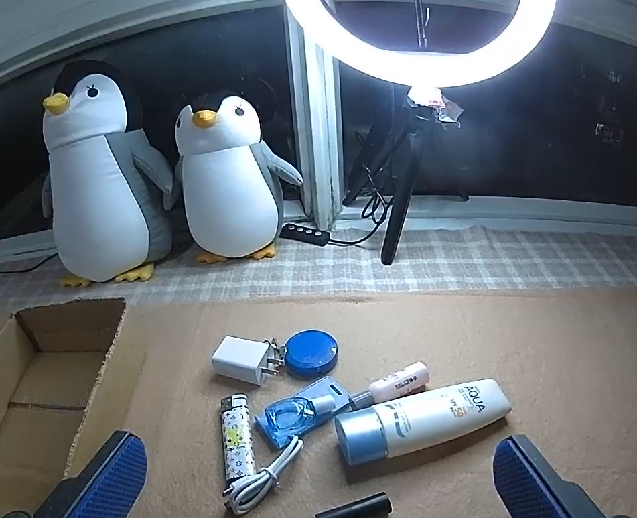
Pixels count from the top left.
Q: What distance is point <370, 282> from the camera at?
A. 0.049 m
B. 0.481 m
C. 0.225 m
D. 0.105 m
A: B
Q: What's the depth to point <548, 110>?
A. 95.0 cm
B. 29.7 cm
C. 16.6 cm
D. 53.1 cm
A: D
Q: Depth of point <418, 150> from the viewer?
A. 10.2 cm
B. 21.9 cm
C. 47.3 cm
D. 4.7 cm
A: C
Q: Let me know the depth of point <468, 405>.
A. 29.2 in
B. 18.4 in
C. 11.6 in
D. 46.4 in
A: C
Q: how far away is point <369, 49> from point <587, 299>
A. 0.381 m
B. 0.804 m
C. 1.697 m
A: A
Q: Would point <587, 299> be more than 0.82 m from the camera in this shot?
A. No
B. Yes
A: A
